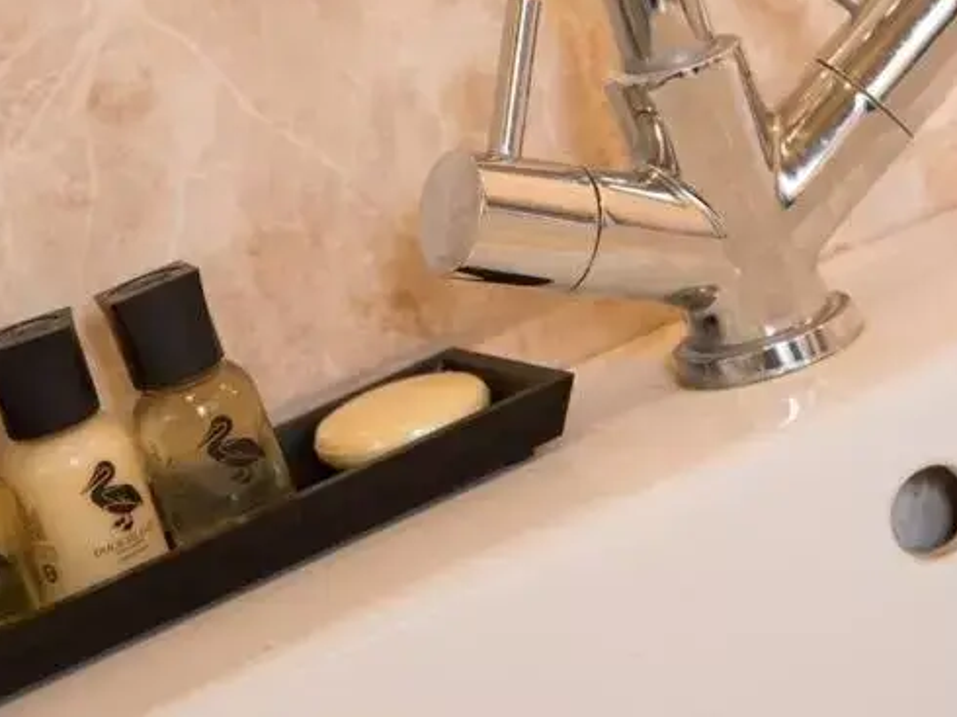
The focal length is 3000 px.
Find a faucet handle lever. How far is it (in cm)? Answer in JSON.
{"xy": [514, 77], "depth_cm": 74.3}
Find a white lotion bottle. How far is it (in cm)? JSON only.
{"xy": [69, 456], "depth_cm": 71.8}
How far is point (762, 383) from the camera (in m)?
0.764
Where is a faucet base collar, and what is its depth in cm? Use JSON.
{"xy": [768, 350], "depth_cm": 76.6}
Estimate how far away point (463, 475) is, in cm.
74.1
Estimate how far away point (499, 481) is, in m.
0.746
